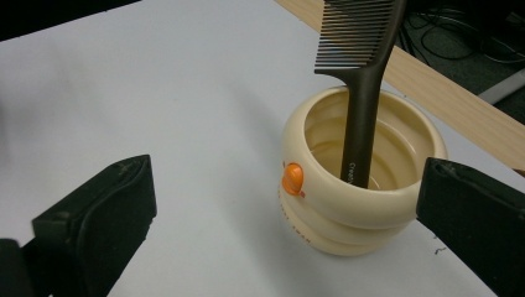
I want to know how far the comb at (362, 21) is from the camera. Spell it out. Seventeen centimetres.
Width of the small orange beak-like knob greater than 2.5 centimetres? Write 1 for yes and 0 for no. 0
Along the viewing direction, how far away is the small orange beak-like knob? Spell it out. Sixteen centimetres.
